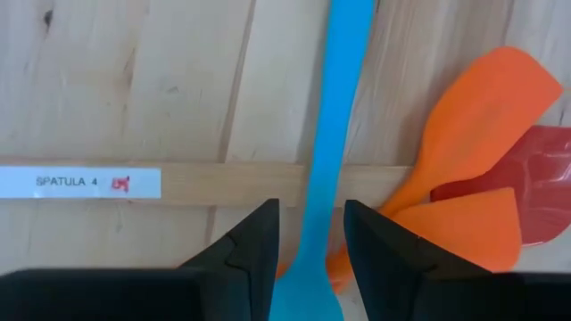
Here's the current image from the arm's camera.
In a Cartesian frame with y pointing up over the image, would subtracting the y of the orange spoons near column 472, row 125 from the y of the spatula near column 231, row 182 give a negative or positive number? negative
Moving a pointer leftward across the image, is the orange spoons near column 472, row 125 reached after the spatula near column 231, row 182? no
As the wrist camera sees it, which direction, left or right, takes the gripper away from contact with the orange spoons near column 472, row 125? left
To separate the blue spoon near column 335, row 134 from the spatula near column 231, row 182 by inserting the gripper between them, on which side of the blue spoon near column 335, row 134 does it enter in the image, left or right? left
